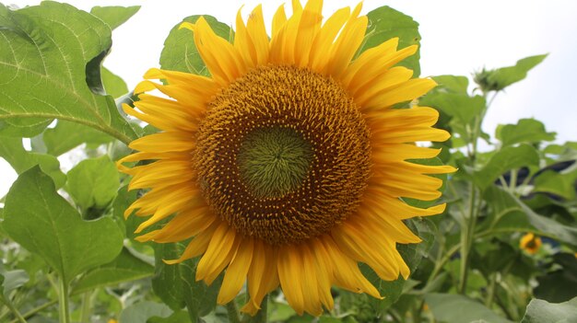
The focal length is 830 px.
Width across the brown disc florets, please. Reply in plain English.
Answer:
Best guess: 12.8 cm.
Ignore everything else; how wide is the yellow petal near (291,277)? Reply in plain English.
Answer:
It's about 1.6 cm across.
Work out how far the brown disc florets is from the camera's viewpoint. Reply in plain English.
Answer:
Looks like 60.0 cm.
